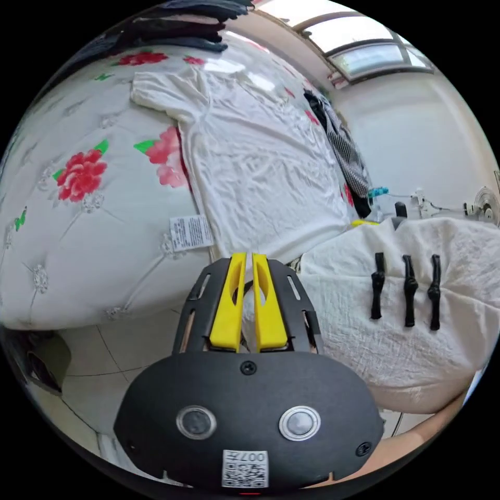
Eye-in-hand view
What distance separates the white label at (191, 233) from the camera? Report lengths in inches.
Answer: 7in
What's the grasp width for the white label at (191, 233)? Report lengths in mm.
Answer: 49mm
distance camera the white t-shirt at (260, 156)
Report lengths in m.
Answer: 0.25m
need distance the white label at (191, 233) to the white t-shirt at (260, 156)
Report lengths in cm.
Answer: 21cm
